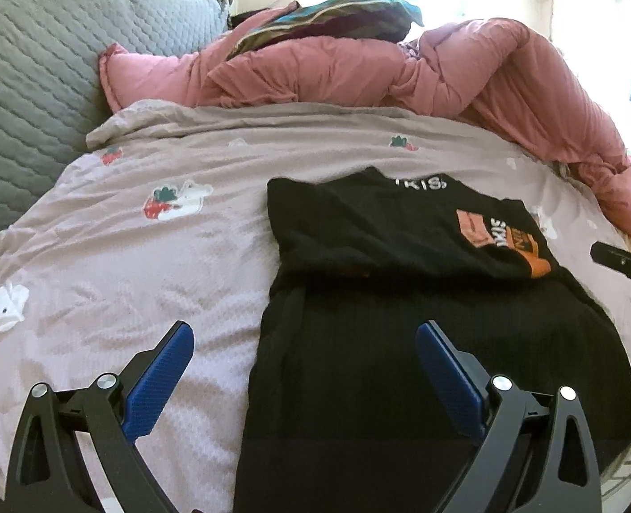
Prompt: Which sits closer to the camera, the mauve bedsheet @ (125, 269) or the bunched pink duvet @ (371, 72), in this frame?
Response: the mauve bedsheet

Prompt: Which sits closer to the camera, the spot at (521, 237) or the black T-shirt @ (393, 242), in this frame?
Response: the black T-shirt @ (393, 242)

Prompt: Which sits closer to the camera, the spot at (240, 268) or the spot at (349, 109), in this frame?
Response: the spot at (240, 268)

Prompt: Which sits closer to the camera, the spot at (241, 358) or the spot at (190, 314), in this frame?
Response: the spot at (241, 358)

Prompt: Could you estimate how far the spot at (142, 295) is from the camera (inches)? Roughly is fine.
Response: 9 in

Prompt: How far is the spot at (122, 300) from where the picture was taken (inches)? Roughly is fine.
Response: 8 in

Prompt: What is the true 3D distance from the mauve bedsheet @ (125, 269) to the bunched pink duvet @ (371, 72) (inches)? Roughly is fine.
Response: 23 in

